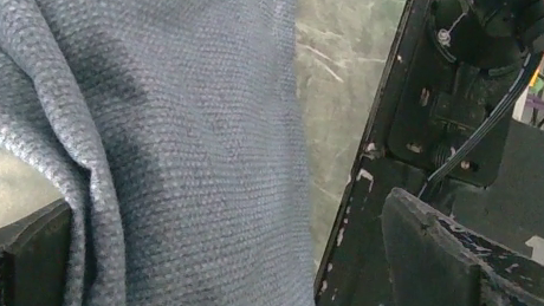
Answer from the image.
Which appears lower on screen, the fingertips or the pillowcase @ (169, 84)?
the fingertips
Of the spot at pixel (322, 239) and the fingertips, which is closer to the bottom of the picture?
the spot at pixel (322, 239)
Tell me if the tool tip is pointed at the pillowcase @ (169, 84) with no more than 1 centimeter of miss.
no
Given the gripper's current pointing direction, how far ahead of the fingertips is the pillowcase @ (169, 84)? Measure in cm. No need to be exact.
4 centimeters
